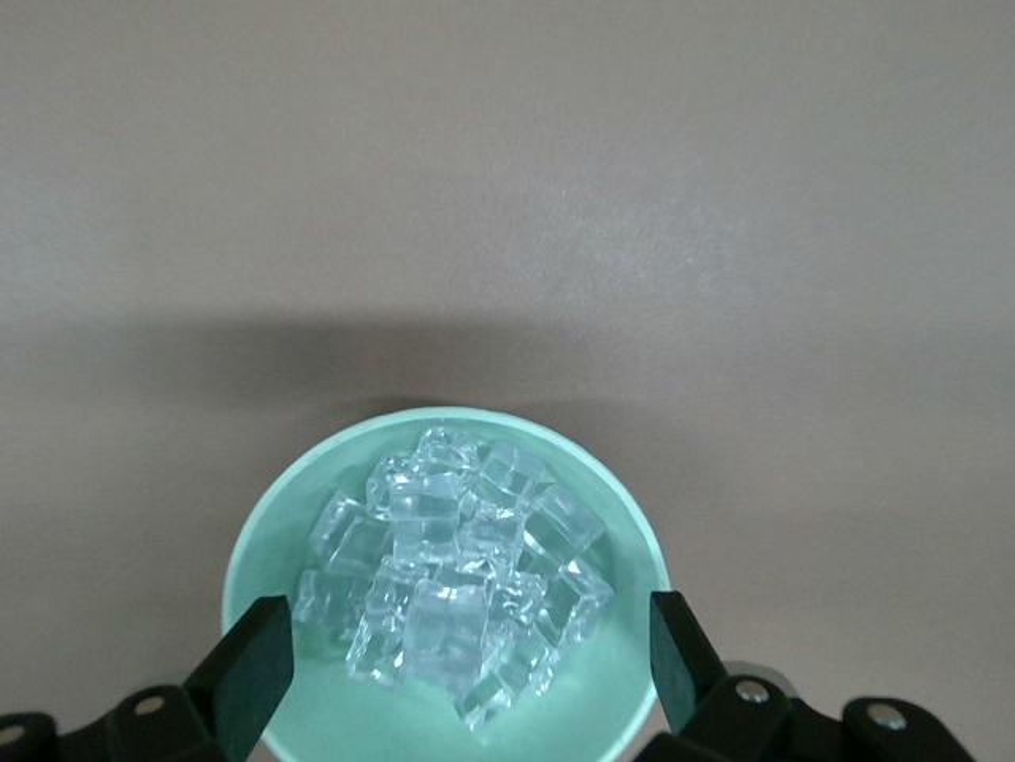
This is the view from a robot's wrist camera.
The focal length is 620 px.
### Guess how far the ice at (579, 594) is from the lens.
[1] 36.4 centimetres
[2] 20.3 centimetres
2

### What width must the gripper clear to close on the ice at (579, 594)?
2.0 centimetres

### What's the z-distance of the bowl at (333, 718) from the camera?
[1] 44.4 centimetres
[2] 20.2 centimetres
2

